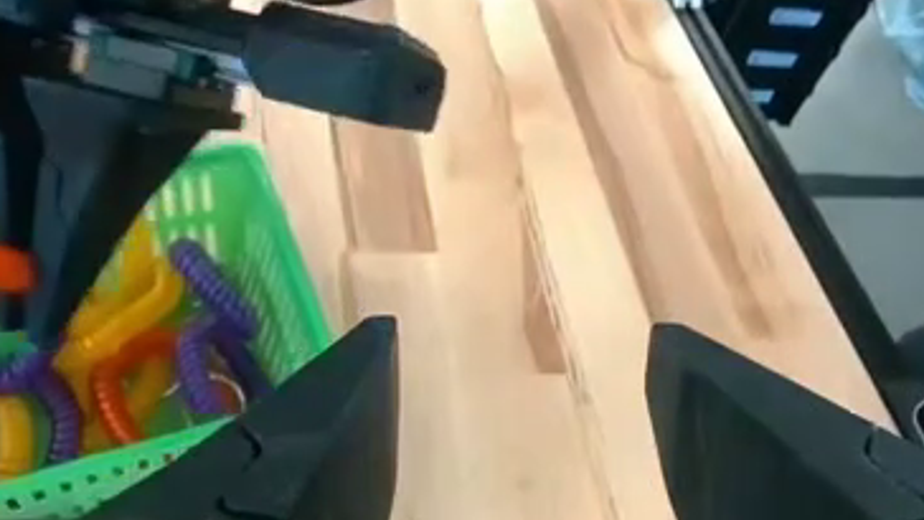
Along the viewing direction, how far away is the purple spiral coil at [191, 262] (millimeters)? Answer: Around 283mm.
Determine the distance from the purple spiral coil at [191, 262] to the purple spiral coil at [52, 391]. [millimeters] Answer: About 60mm.
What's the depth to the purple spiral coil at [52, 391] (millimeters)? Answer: That's 265mm.
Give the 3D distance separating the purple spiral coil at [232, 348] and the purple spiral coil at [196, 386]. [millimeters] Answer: 26mm or so.
